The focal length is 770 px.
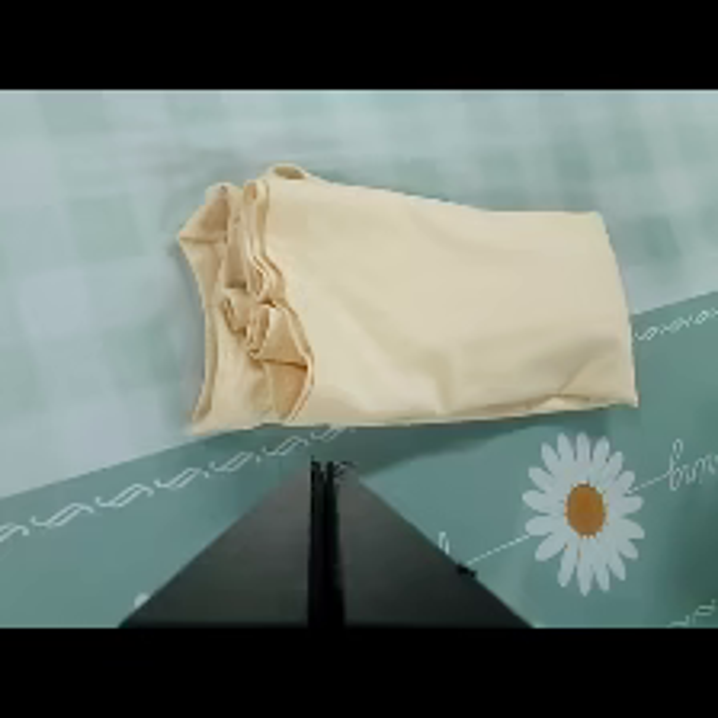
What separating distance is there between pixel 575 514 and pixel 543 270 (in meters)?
0.184

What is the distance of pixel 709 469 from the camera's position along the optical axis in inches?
25.63

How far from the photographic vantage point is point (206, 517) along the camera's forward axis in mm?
452

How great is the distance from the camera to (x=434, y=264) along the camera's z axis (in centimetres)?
51.1

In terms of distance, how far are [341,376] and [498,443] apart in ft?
0.516

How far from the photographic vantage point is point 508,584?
538 mm

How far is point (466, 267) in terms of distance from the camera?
1.716 feet

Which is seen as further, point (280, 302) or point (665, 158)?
point (665, 158)

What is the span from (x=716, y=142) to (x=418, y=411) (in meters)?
0.459

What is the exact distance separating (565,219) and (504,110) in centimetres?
10.2

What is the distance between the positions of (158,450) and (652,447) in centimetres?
40.2

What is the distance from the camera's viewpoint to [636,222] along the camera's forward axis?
660 millimetres

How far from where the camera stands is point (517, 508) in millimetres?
554

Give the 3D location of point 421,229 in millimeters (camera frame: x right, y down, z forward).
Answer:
(58, -94, 511)

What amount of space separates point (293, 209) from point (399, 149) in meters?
0.130

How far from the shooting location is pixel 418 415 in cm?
49.0

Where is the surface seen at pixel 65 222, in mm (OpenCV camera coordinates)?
(-155, -86, 443)

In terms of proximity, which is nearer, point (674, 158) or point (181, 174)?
point (181, 174)

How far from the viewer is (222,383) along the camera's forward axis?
1.541 ft

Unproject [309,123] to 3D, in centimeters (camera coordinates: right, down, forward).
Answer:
(-1.7, -17.1, 52.9)

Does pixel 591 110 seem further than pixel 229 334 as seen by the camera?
Yes
